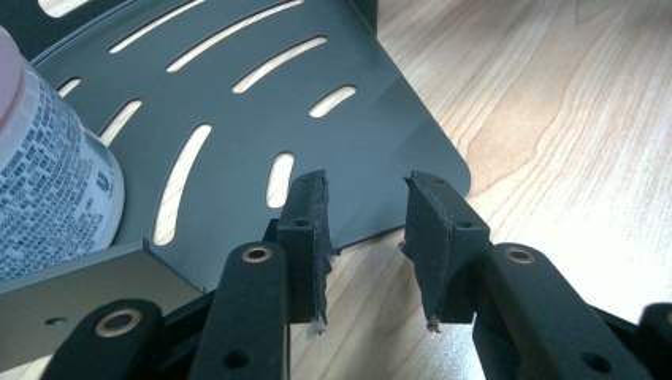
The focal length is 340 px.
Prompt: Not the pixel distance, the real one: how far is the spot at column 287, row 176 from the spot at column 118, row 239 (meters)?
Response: 0.063 m

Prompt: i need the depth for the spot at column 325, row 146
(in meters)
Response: 0.137 m

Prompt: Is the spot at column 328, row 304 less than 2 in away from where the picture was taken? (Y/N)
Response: N

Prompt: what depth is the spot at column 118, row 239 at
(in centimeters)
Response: 11.9 cm

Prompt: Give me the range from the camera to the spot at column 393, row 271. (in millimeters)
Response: 110 mm

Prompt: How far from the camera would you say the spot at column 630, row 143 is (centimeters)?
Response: 13.3 cm

